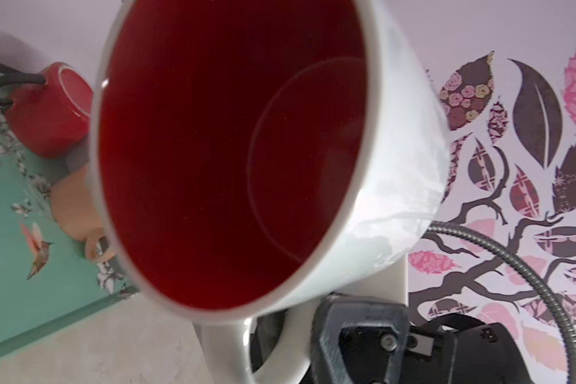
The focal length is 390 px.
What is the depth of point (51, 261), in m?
0.466
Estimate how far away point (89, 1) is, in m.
0.543
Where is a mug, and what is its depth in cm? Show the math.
Location: (48, 104)
Opposite edges: (10, 129), (80, 76)
Apparent size = sqrt((80 - 10)**2 + (129 - 76)**2) = 88 px
True size ~ 10.7 cm
Depth = focal length * true size / apparent size = 390 * 10.7 / 88 = 47.4 cm
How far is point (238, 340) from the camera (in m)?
0.107
